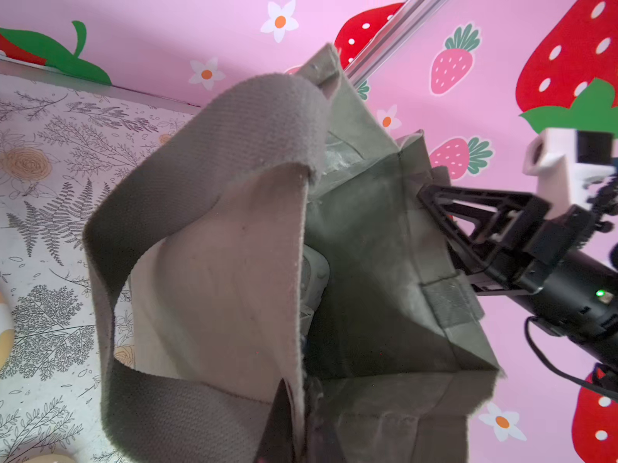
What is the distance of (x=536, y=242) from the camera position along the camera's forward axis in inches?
6.71

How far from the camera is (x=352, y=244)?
279 mm

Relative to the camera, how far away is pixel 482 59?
1.371 ft

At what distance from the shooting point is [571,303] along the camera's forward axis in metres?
0.165

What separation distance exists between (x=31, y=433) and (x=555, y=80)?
2.336ft

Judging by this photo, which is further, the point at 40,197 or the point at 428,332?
the point at 40,197

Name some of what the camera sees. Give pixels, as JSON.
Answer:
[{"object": "loop handle", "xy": [196, 168]}]

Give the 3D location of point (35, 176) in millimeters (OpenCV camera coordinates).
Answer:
(-318, -61, 294)

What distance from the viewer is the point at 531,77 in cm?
38.3

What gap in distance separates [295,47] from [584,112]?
427 mm

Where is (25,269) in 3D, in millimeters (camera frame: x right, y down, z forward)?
(-299, 37, 263)

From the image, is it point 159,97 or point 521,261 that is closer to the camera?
point 521,261

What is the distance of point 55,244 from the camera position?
284 mm

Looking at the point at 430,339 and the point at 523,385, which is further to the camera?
the point at 523,385

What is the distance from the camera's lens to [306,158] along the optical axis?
0.078 m

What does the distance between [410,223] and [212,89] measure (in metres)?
0.427

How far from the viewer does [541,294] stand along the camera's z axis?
6.82 inches

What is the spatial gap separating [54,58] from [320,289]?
1.462ft
